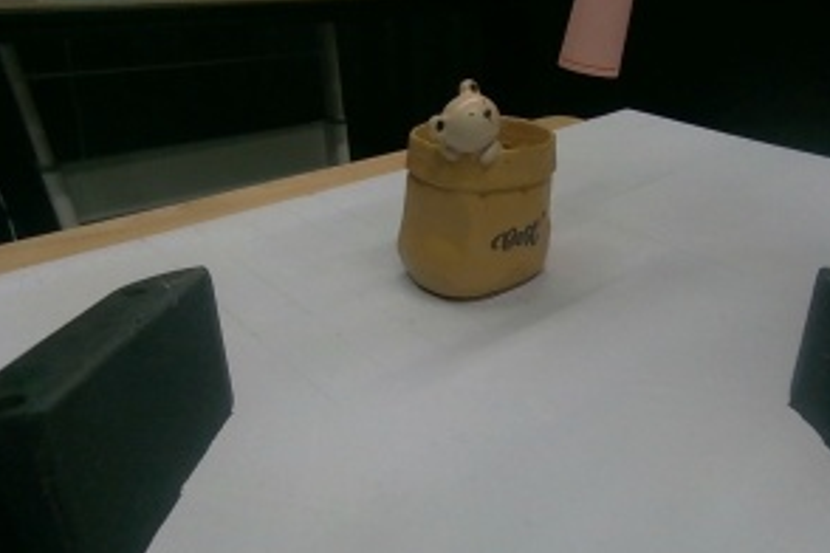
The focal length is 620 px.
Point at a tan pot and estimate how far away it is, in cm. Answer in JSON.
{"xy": [472, 241], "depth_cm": 30.5}
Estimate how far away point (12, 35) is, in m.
0.865
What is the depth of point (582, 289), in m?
0.342
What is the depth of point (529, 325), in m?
0.306
